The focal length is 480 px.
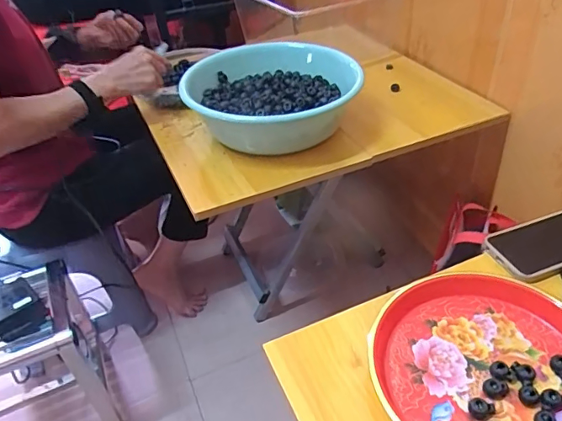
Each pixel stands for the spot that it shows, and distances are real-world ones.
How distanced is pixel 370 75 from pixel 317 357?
0.632 metres

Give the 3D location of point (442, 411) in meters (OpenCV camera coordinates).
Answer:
(0.146, 0.181, 0.417)

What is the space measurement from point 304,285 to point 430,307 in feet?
2.354

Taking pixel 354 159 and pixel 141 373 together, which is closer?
pixel 354 159

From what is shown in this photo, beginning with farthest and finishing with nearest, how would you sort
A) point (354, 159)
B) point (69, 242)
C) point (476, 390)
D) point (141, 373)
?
point (141, 373)
point (69, 242)
point (354, 159)
point (476, 390)

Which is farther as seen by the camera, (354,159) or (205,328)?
(205,328)

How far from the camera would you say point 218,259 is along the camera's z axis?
4.106ft

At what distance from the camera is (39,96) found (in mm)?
691

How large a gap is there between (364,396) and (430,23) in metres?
0.732

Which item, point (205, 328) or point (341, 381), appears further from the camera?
point (205, 328)

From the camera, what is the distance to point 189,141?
806mm

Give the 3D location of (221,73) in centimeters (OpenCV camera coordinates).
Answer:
(-10.1, -23.6, 83.6)

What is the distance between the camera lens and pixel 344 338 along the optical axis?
48.8 centimetres

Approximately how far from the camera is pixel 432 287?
1.663ft

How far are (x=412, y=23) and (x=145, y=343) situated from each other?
87.7 cm

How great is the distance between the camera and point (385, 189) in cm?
104.0

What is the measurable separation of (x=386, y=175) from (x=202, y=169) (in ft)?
1.411

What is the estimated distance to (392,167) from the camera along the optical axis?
994mm

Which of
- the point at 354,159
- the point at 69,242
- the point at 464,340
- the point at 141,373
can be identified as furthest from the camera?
the point at 141,373

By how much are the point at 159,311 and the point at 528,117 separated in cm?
85.9

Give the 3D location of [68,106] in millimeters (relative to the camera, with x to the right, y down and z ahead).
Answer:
(-307, -150, 716)

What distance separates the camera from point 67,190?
0.773 meters

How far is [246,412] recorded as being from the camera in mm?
912
